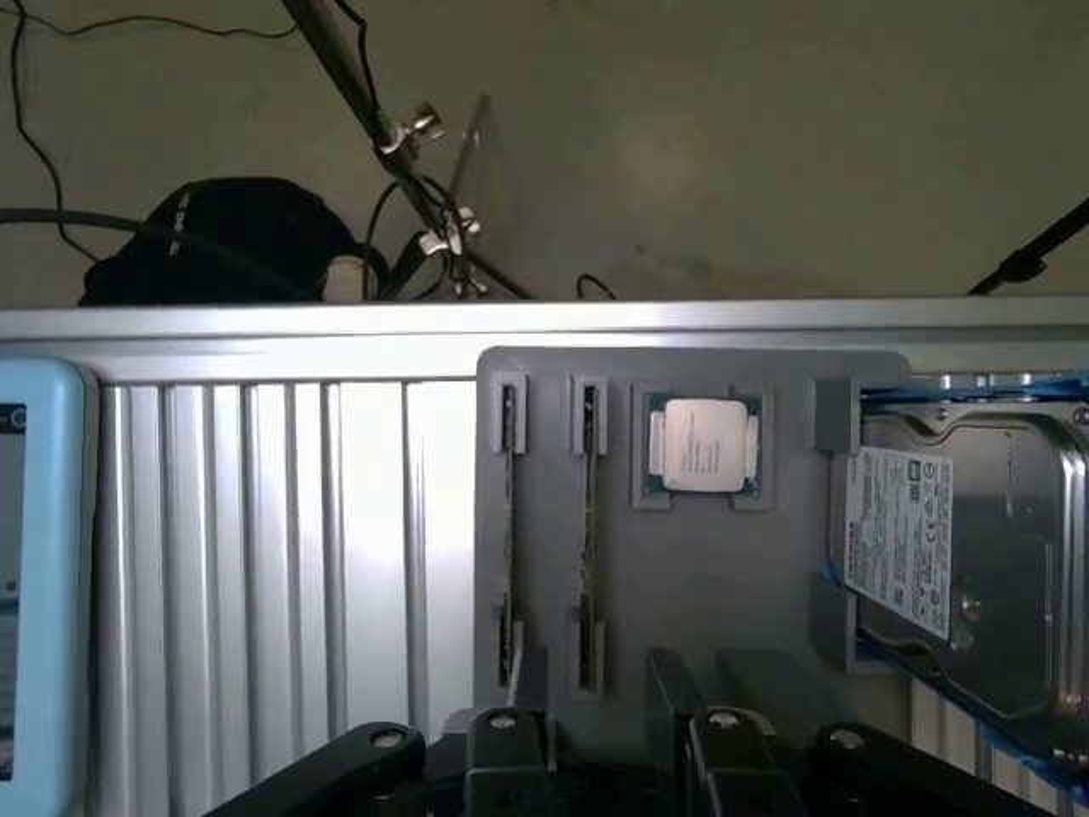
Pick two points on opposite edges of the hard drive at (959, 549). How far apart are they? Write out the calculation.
Real size ≈ 9.8 cm
Edge pixels: (959, 404), (959, 703)
Size in pixels = 703 − 404 = 299 px
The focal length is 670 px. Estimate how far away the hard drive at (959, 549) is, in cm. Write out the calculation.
Distance = focal length × real size ÷ size in pixels = 670 × 9.8 ÷ 299 = 22.0 cm
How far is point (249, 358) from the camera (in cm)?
32.4
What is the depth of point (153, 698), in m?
0.325
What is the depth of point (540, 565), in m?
0.314
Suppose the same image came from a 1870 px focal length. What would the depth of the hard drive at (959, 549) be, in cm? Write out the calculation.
Distance = focal length × real size ÷ size in pixels = 1870 × 9.8 ÷ 299 = 61.3 cm
